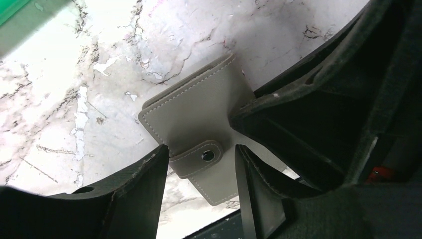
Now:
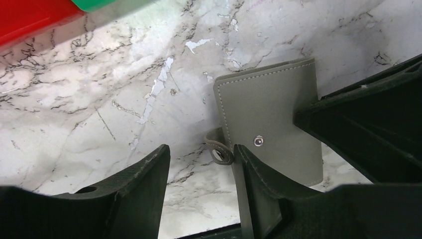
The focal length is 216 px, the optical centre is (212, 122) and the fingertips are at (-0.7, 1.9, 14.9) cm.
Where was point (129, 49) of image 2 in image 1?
[31, 88]
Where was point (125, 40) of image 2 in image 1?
[21, 79]
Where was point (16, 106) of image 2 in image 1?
out of view
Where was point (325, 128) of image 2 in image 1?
[259, 128]
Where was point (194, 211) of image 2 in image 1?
[166, 223]
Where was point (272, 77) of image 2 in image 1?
[198, 87]
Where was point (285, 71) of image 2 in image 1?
[209, 78]
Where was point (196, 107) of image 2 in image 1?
[131, 129]
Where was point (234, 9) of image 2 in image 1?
[134, 17]
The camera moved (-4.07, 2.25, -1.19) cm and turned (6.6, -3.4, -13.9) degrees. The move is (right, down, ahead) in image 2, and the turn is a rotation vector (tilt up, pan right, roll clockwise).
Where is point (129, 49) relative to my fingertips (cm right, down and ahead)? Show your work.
In image 1: (31, 88)
Lens distortion: small
Corrected for the turn = (31, 88) rotated by (-6.6, 3.4, 13.9) degrees = (65, 76)
Parallax in x = 65 - 129 = -64 px
Pixels from centre = 65 - 212 = -147 px
Depth = (focal length * move right - pixels from centre * move ahead) / parallax = (216 * (-4.07) - (-147) * (-1.19)) / (-64) = (-879.12 - 174.93) / (-64) = -1054.05 / (-64) = 16.5 cm
Right of the camera = (x - centre x) * depth / focal length = (129 - 212) * 16.5 / 216 = -6.3 cm
Down from the camera = (y - centre y) * depth / focal length = (49 - 122) * 16.5 / 216 = -5.6 cm
From the fingertips = (right, down, depth) - fingertips = (-6.3, -5.6, 16.5) - (-0.7, 1.9, 14.9) = (-5.6, -7.5, 1.6) cm
Would the fingertips close on that exact spot? no
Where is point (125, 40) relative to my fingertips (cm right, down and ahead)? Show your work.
In image 1: (21, 79)
Lens distortion: small
Corrected for the turn = (21, 79) rotated by (-6.6, 3.4, 13.9) degrees = (59, 66)
Parallax in x = 59 - 125 = -66 px
Pixels from centre = 59 - 212 = -153 px
Depth = (focal length * move right - pixels from centre * move ahead) / parallax = (216 * (-4.07) - (-153) * (-1.19)) / (-66) = (-879.12 - 182.07) / (-66) = -1061.19 / (-66) = 16.1 cm
Right of the camera = (x - centre x) * depth / focal length = (125 - 212) * 16.1 / 216 = -6.5 cm
Down from the camera = (y - centre y) * depth / focal length = (40 - 122) * 16.1 / 216 = -6.1 cm
From the fingertips = (right, down, depth) - fingertips = (-6.5, -6.1, 16.1) - (-0.7, 1.9, 14.9) = (-5.8, -8.0, 1.2) cm
Would the fingertips close on that exact spot? no
